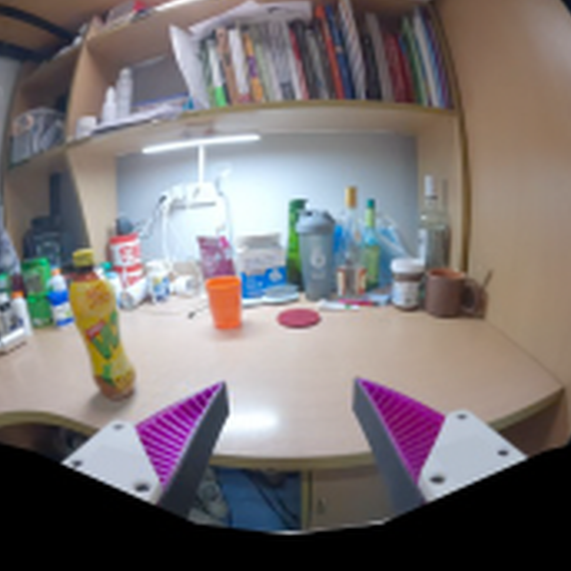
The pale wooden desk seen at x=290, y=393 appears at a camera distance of 37.7 cm.
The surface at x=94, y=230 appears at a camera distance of 72.3 cm.
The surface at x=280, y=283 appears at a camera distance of 77.1 cm.
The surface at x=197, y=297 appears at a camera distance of 78.9 cm.
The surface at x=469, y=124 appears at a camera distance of 47.6 cm.
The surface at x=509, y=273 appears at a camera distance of 43.4 cm.
